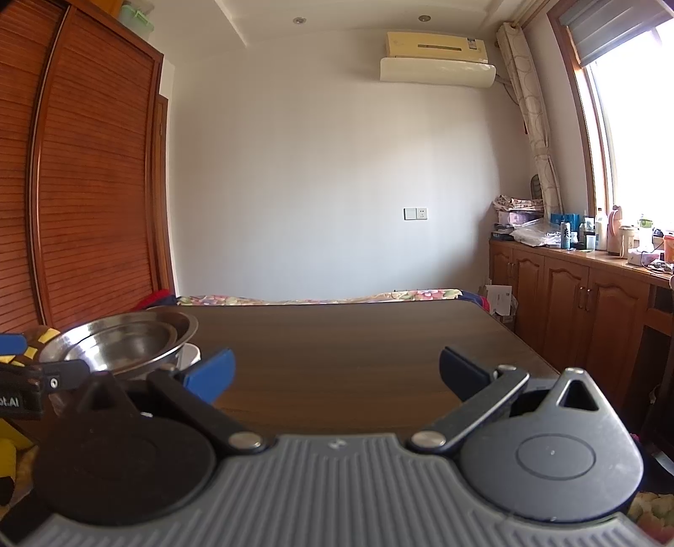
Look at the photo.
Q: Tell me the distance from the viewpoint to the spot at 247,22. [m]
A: 1.73
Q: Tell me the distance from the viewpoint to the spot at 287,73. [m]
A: 2.06
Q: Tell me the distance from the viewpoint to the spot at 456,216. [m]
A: 2.20
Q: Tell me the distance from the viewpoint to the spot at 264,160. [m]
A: 2.20
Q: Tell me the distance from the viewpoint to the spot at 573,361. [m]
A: 1.16
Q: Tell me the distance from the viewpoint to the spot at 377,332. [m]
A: 0.44
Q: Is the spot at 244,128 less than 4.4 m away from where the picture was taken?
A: Yes.
